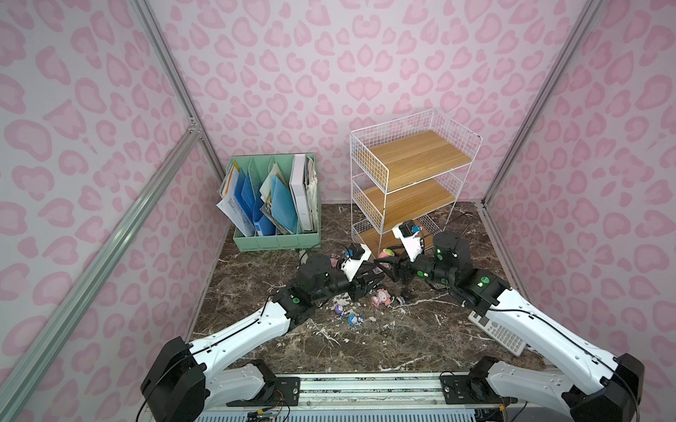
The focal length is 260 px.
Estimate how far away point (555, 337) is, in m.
0.439
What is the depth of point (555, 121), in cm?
86.9
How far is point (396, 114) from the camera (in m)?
0.949
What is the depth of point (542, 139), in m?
0.927
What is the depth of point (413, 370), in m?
0.793
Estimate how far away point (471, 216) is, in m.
1.184
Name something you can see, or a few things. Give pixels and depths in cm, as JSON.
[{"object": "blue Doraemon figurine", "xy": [354, 320], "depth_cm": 85.9}, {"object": "aluminium base rail", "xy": [283, 390], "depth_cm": 74.7}, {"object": "white calculator", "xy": [495, 338], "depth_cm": 82.0}, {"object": "papers and folders", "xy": [280, 206], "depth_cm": 95.7}, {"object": "aluminium frame profile", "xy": [127, 231], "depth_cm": 63.6}, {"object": "mint green file organizer", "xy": [284, 241], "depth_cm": 103.1}]
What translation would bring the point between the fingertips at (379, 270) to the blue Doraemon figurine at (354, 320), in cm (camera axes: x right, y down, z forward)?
-6.6, 18.8, 14.6
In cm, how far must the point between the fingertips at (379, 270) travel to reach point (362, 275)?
8.2
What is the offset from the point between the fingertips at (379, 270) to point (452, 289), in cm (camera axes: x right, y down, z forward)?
13.1, 1.2, -16.5
